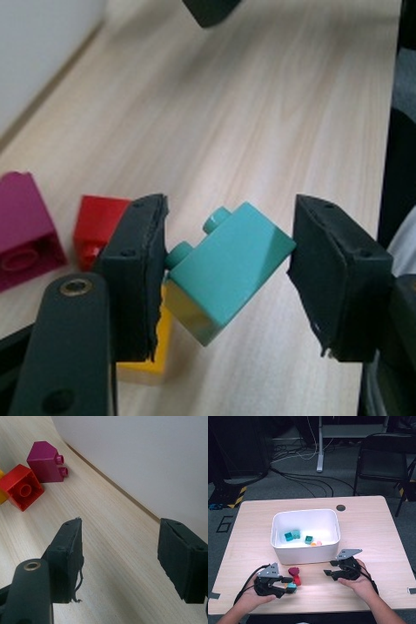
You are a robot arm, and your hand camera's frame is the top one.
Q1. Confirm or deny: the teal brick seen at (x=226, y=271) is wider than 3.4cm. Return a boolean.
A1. false

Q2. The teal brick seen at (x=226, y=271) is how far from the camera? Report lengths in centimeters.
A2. around 8.3cm

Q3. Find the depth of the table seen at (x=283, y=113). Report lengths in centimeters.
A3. around 23.2cm

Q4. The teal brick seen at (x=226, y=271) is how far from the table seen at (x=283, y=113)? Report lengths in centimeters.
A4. around 17.3cm

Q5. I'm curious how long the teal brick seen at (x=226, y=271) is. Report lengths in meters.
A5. around 0.032m

